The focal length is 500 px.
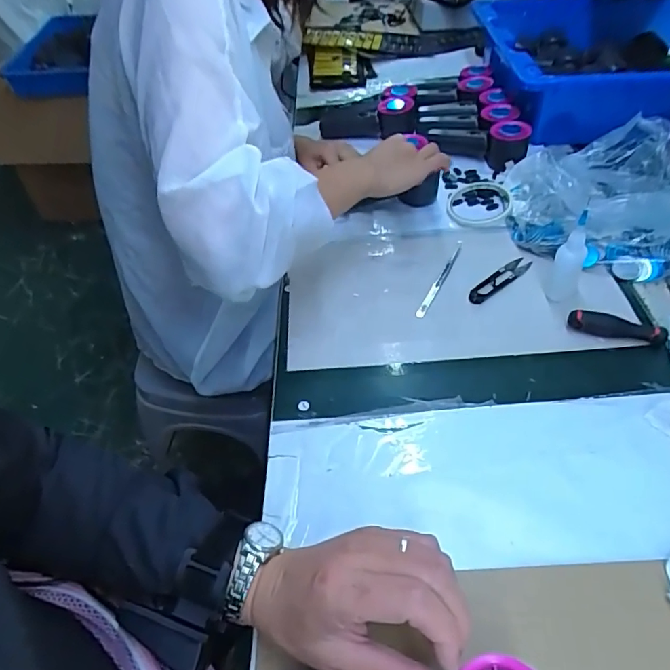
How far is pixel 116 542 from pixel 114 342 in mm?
1294

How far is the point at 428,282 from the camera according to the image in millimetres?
590

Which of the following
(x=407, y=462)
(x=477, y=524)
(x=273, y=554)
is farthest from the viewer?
(x=407, y=462)

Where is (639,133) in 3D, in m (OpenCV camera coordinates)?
(0.385, -0.254, 0.629)

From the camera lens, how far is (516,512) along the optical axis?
0.407 m

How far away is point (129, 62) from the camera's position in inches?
18.59

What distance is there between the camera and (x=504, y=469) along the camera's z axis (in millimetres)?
431

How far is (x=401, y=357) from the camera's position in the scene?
0.521m

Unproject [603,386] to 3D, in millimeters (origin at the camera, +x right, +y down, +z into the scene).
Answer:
(258, 50, 480)

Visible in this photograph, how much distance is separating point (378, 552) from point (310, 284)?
368 millimetres

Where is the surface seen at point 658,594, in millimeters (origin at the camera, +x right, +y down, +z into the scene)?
(228, 183, 352)

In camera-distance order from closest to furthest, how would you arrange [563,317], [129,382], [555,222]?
[563,317] → [555,222] → [129,382]

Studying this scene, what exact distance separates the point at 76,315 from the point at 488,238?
4.569 feet

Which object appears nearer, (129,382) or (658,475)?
(658,475)

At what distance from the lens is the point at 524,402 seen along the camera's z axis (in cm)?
47.5

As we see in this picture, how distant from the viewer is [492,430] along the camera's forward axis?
45.6cm

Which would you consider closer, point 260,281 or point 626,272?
point 260,281

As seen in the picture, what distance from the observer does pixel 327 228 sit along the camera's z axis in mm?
493

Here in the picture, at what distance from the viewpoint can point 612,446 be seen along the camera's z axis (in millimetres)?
440

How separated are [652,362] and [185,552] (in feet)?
1.504

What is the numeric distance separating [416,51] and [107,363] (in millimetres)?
1169

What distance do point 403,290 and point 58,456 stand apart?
15.33 inches

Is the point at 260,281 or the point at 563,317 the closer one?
the point at 260,281
